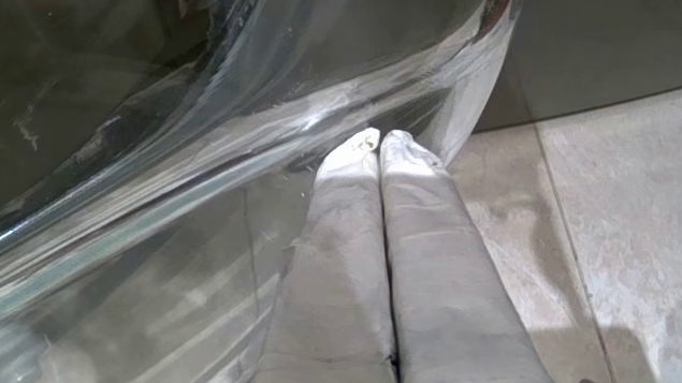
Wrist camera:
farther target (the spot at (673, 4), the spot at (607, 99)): the spot at (607, 99)
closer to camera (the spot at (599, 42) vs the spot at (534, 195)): the spot at (599, 42)
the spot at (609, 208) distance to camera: 79 cm
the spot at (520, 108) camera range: 76 cm
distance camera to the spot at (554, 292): 76 cm
